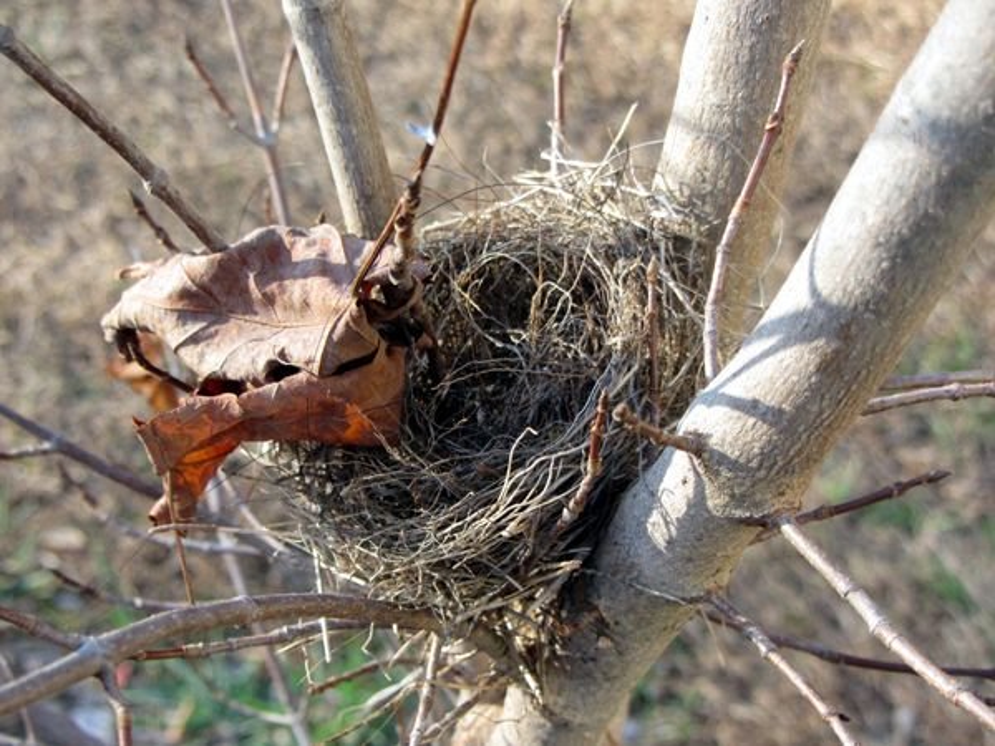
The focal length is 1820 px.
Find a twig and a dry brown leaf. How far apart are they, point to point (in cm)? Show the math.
Twig: at (738, 214), depth ~ 35.1 cm
Dry brown leaf: at (264, 352), depth ~ 37.7 cm
Gap across the image ~ 9.8 cm
Depth gap = 37.7 - 35.1 = 2.6 cm
Total distance = sqrt(gap across the image**2 + depth gap**2) = sqrt(9.8**2 + 2.6**2) = 10.1 cm
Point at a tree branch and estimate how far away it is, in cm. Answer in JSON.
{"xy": [886, 627], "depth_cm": 31.9}
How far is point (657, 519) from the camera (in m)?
0.364
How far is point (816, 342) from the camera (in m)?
0.317
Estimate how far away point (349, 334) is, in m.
0.370
